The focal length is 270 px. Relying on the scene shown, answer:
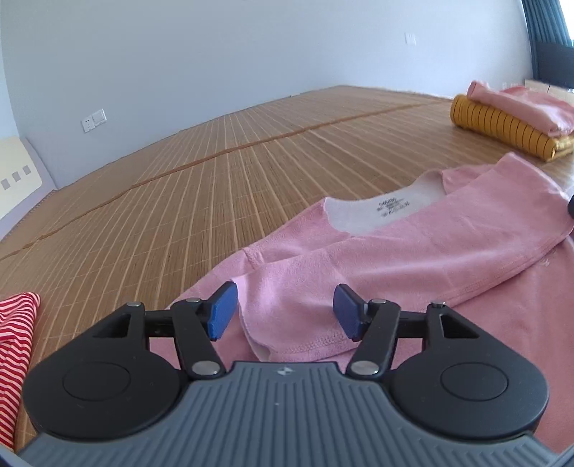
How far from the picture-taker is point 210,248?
0.916 ft

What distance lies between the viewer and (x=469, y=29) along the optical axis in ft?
4.45

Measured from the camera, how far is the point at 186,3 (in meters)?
1.04

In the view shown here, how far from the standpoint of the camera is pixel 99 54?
104.2 centimetres

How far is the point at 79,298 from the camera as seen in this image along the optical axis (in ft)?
0.85

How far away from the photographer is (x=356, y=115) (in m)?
0.66

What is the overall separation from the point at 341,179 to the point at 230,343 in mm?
253

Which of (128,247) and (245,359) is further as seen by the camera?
(128,247)

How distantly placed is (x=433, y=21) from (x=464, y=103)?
67.62 inches

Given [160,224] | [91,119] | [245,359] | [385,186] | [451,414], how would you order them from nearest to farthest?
[451,414] → [245,359] → [385,186] → [160,224] → [91,119]

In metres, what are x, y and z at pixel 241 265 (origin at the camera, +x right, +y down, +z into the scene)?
(-0.036, 0.033, 0.218)

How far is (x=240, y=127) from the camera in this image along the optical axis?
89.6 cm

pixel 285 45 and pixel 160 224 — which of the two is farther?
pixel 285 45

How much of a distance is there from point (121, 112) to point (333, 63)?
1296 mm

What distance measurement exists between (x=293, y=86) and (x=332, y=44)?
1.236 feet

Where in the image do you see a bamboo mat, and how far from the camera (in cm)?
(215, 172), 50.8 cm

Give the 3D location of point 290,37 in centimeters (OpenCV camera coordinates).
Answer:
(2.5, -107.4, 127.6)

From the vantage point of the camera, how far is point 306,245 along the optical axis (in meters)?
0.23
